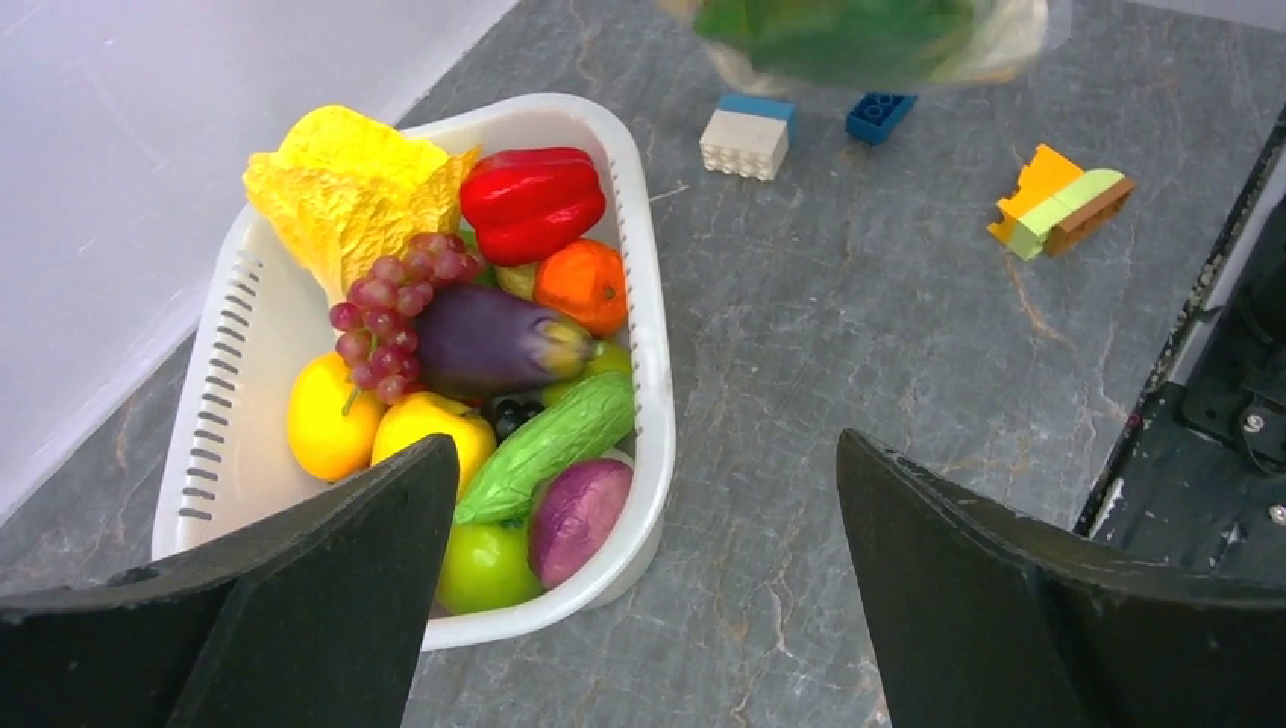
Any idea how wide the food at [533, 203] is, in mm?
86
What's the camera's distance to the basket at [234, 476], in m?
0.388
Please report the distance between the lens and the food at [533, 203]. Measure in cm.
41.8
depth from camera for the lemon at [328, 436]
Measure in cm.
41.4
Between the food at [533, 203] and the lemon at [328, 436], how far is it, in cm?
19.6
